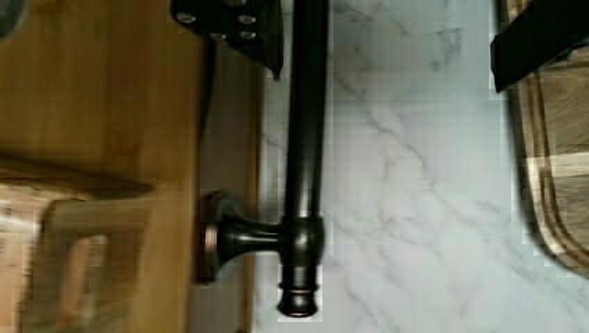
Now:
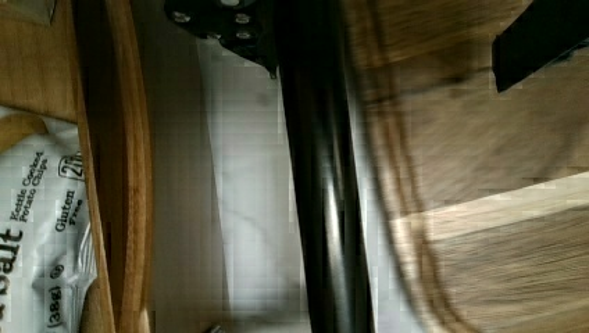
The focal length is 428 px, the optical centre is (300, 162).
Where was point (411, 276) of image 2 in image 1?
[536, 201]
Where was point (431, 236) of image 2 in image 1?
[552, 174]
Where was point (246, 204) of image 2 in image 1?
[413, 139]
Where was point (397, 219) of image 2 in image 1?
[531, 158]
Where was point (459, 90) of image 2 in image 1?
[586, 72]
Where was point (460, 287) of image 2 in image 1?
[571, 213]
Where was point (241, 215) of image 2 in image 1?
[408, 146]
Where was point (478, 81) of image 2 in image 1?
out of view
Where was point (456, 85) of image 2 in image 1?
[585, 68]
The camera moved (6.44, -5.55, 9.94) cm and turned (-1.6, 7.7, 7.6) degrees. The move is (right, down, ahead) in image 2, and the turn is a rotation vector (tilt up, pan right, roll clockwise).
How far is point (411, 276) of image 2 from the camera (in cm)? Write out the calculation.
In image 1: (536, 201)
Lens distortion: small
Without the rotation = (536, 201) rotated by (1.6, -7.7, -7.6) degrees = (468, 161)
Shift in y = 161 − 276 = -115 px
Pixels from centre = 161 − 162 = -1 px
Depth = (focal length × move down − pixels from centre × move ahead) / shift = (428 × (-5.55) − (-1) × 9.94) / (-115) = (-2375.4 − (-9.94)) / (-115) = -2365.46 / (-115) = 20.6 cm
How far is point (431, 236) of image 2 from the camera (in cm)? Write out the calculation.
In image 1: (552, 174)
Lens distortion: small
Without the rotation = (552, 174) rotated by (1.6, -7.7, -7.6) degrees = (479, 134)
Shift in y = 134 − 236 = -102 px
Pixels from centre = 134 − 162 = -28 px
Depth = (focal length × move down − pixels from centre × move ahead) / shift = (428 × (-5.55) − (-28) × 9.94) / (-102) = (-2375.4 − (-278.32)) / (-102) = -2097.08 / (-102) = 20.6 cm
